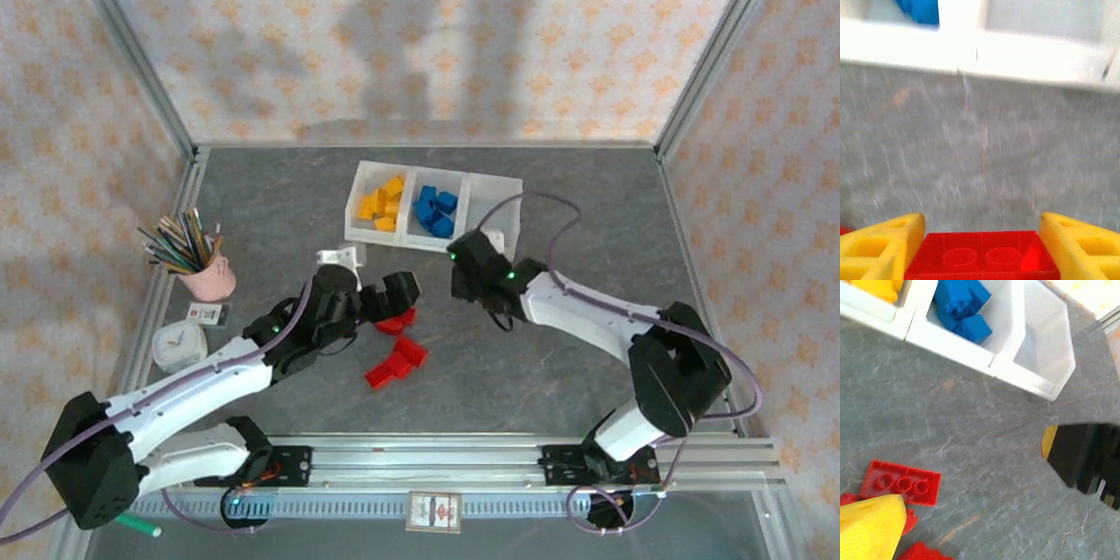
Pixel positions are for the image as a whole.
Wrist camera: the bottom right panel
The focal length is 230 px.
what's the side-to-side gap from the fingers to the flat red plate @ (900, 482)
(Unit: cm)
left by 10.6 cm
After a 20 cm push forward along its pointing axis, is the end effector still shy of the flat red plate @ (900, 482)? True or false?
false
